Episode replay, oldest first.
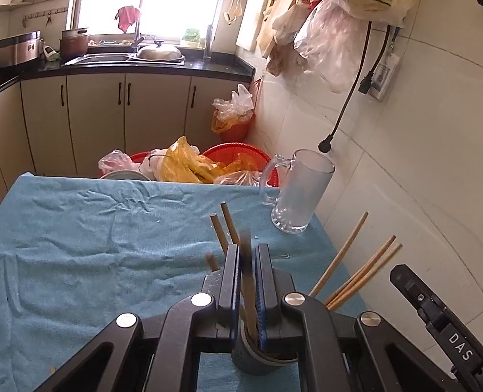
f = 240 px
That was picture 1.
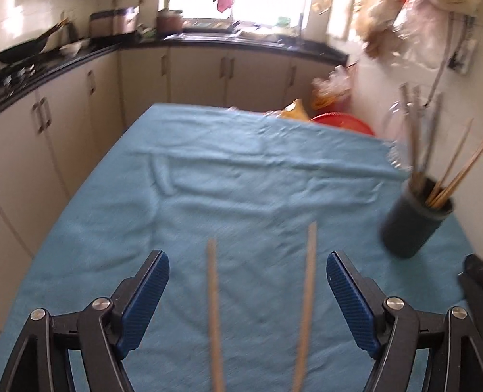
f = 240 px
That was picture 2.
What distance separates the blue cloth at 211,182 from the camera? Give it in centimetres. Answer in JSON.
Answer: {"result_cm": 36.4}
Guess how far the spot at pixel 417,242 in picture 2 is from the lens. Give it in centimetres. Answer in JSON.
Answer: {"result_cm": 26.4}
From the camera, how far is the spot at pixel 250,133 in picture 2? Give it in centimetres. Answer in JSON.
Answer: {"result_cm": 49.5}
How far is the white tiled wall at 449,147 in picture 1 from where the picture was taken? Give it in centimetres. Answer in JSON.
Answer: {"result_cm": 31.1}
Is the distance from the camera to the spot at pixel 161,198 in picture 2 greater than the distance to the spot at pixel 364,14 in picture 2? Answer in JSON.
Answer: {"result": false}
